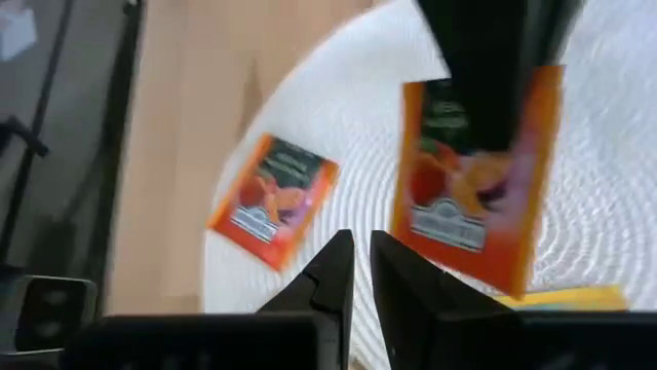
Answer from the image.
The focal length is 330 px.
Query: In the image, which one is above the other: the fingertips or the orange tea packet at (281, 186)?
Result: The orange tea packet at (281, 186)
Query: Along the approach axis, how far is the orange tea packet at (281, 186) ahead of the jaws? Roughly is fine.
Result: Around 11 cm
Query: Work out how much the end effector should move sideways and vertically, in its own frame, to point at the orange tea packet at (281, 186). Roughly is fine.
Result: 4 cm to the left, 2 cm down
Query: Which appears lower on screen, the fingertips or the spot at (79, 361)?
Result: The spot at (79, 361)
